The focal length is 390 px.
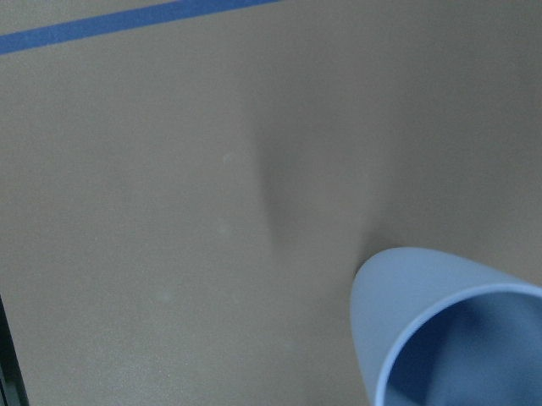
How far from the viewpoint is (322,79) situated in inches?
8.63

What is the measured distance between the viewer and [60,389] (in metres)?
0.233

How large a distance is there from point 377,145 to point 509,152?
0.077 metres

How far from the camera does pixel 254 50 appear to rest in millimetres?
217

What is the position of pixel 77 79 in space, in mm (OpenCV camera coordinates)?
(-107, -69, 217)

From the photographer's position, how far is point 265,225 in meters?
0.226

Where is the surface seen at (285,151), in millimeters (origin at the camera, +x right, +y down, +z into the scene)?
(8, -30, 223)

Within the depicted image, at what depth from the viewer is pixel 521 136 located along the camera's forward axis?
225mm

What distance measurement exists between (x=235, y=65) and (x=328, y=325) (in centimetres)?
15.8

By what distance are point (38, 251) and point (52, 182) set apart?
4.1cm

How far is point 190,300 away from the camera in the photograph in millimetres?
230

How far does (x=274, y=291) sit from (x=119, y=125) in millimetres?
129

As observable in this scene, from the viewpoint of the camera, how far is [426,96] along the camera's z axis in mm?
221

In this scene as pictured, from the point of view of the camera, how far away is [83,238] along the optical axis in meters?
0.225

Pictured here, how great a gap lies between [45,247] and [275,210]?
0.134 m

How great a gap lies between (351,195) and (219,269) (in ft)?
0.286

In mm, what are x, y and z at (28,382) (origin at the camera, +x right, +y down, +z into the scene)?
(-144, 106, 232)

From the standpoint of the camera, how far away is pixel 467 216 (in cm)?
22.9
